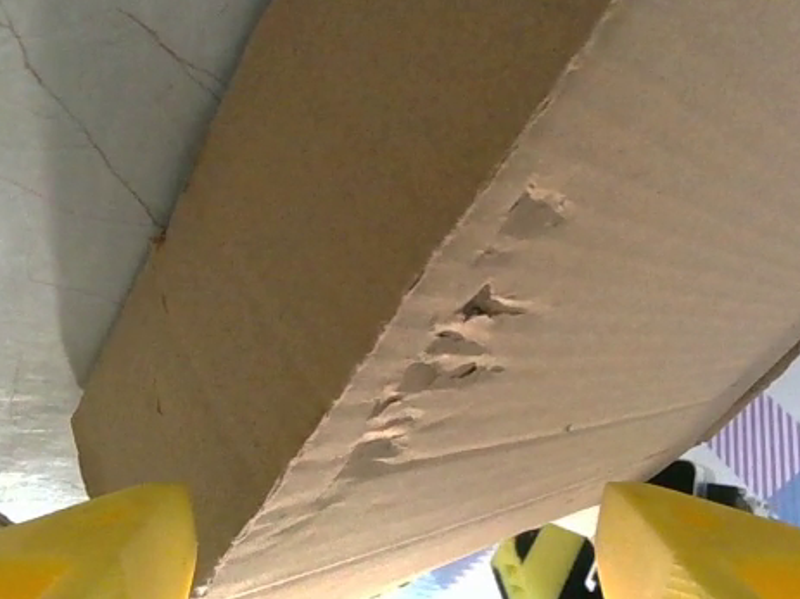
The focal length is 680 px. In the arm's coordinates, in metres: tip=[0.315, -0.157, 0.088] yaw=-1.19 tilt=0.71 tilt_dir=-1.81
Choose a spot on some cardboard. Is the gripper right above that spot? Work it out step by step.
Cardboard: pixel (579, 123)
Spot straight below the gripper: (335, 434)
Gap right in the image: about 0.035 m
Gap up in the image: about 0.043 m
Image right, in the arm's axes = (cos(yaw), sin(yaw)) = (cos(-1.19), sin(-1.19)) = (0.372, -0.928)
Image up, in the arm's axes = (-sin(yaw), cos(yaw)) = (0.928, 0.372)
Move = gap right * image right + gap up * image up = 0.035 * (0.372, -0.928) + 0.043 * (0.928, 0.372) = (0.053, -0.016) m
Goal = tip + move = (0.315, -0.157) + (0.053, -0.016) = (0.368, -0.173) m
Length of the move = sqrt(0.053^2 + (-0.016)^2) = 0.055 m
Lined up (within 0.02 m)? 0.055 >= 0.02, so no
